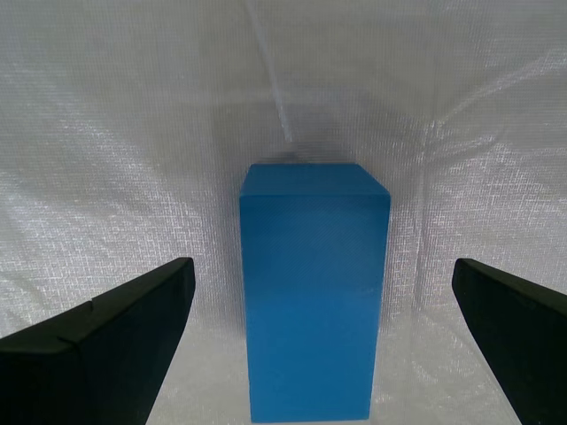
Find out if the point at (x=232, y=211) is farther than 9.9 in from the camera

no

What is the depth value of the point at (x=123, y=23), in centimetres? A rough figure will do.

11 cm, roughly.

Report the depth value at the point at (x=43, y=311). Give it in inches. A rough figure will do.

Its depth is about 6 in.

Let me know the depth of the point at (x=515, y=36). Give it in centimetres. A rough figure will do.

Around 11 cm.

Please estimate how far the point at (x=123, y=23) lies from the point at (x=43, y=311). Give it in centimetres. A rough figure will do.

Around 12 cm, point to point.

